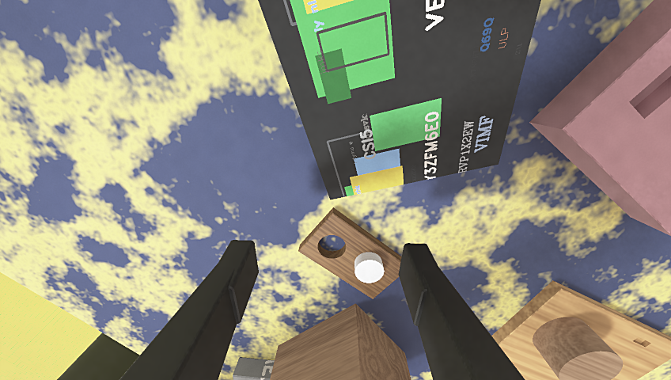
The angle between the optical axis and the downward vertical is 23 degrees.
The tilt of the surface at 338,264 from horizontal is 0 degrees.
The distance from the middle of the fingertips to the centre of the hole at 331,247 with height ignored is 29 mm.
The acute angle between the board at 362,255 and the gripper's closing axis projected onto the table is 37 degrees.
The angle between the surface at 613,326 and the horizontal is 0 degrees.
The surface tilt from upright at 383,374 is 0 degrees.
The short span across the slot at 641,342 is 5 mm.
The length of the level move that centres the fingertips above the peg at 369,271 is 48 mm.
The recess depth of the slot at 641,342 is 3 mm.
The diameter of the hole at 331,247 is 19 mm.
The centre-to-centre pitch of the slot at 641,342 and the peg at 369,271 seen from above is 227 mm.
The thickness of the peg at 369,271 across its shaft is 19 mm.
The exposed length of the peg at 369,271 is 8 mm.
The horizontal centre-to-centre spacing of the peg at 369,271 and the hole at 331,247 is 28 mm.
